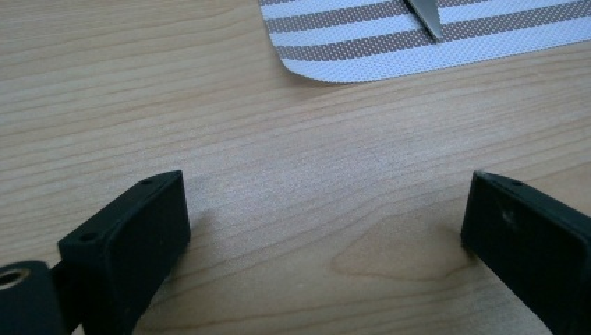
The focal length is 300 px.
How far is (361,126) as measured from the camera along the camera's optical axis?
0.387 ft

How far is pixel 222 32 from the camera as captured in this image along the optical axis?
0.464ft

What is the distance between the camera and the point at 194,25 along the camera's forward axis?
0.143 m

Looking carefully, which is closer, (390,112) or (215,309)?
(215,309)

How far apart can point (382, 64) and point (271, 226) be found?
8.5cm

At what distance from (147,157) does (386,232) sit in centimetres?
9.0

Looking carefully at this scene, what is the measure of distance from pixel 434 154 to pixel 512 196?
4.5cm

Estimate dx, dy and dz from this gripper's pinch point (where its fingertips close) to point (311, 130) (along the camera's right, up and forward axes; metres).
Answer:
(-0.004, 0.022, 0.004)

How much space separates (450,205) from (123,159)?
11.9 centimetres

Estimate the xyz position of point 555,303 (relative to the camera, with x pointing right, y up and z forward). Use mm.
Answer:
(53, -28, 62)

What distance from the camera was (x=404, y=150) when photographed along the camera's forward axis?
0.372ft

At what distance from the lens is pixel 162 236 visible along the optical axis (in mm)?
75

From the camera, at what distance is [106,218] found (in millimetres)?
64

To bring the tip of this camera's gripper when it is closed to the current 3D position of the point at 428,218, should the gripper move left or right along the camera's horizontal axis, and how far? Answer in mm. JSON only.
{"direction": "right", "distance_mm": 35}

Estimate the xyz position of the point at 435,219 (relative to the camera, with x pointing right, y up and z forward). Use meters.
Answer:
(0.047, -0.017, 0.102)

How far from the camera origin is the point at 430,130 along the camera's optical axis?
0.117 m

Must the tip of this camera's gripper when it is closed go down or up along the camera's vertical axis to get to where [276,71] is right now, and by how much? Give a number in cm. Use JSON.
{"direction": "up", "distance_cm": 4.9}

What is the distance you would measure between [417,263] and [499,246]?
0.026 meters

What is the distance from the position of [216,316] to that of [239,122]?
2.70 inches

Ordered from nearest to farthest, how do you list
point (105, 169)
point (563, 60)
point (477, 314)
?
point (477, 314) → point (105, 169) → point (563, 60)

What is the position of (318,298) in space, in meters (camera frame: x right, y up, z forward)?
(0.007, -0.039, 0.090)

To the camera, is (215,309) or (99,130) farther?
(99,130)

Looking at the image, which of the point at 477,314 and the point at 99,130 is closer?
the point at 477,314

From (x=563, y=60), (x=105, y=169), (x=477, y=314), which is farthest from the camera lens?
(x=563, y=60)

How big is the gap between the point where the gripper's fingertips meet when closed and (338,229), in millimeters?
19

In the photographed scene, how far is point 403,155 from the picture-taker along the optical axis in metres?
0.112

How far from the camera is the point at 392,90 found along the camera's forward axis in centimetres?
12.6
